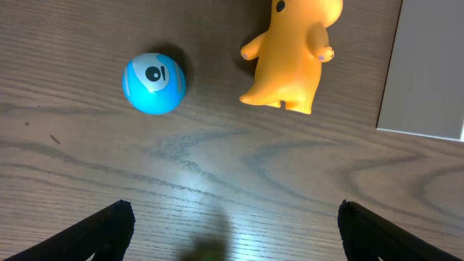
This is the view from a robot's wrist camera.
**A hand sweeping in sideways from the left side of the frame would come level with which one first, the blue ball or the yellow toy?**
the blue ball

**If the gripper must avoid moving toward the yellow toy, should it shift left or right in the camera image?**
left

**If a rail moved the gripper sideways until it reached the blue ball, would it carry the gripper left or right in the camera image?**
left

